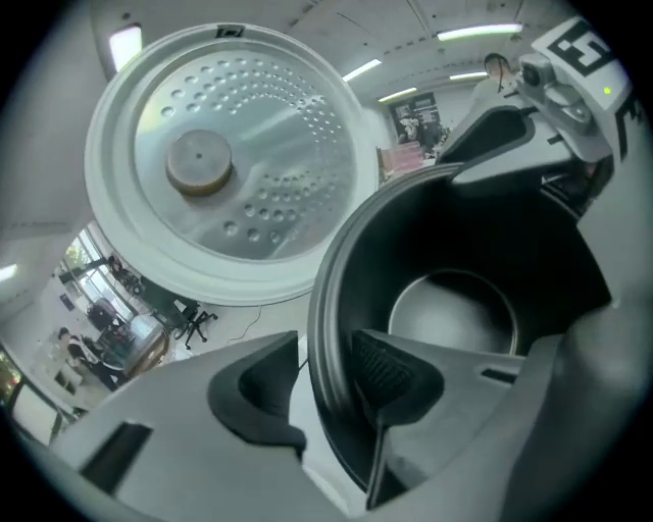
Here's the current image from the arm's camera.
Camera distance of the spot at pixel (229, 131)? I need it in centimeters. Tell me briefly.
The spot at pixel (229, 131) appears at a camera distance of 9.0 cm.
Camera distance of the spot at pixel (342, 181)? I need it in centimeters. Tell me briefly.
The spot at pixel (342, 181) appears at a camera distance of 17.7 cm.
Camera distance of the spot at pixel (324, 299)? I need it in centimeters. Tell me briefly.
The spot at pixel (324, 299) appears at a camera distance of 8.7 cm.
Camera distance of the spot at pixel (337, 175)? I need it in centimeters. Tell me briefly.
The spot at pixel (337, 175) appears at a camera distance of 17.3 cm.
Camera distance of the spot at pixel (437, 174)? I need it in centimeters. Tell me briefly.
The spot at pixel (437, 174) appears at a camera distance of 10.6 cm.
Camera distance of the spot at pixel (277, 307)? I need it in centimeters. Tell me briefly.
The spot at pixel (277, 307) appears at a camera distance of 169.9 cm.
